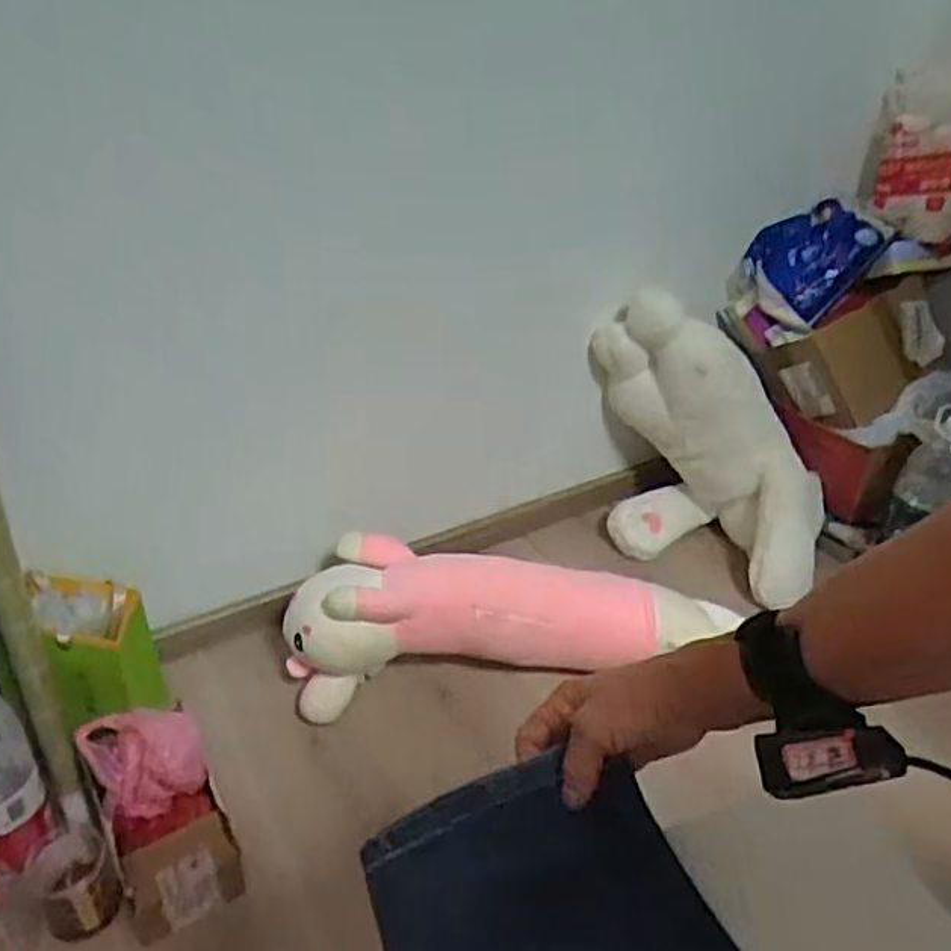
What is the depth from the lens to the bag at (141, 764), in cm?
99.4
